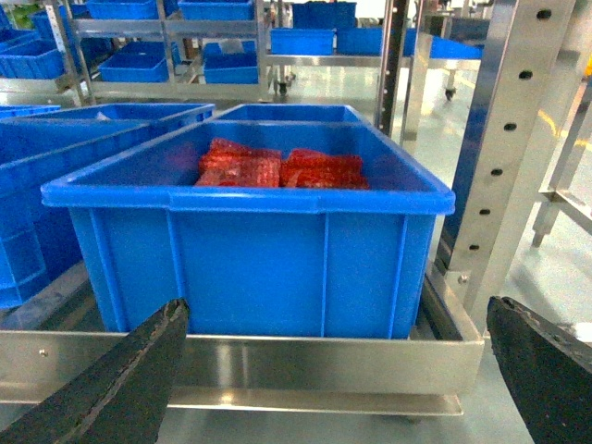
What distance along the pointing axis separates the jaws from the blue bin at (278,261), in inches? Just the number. 7.7
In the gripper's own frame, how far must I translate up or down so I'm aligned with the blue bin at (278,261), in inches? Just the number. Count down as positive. 4.8
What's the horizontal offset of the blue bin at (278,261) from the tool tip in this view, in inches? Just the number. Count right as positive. -1.3
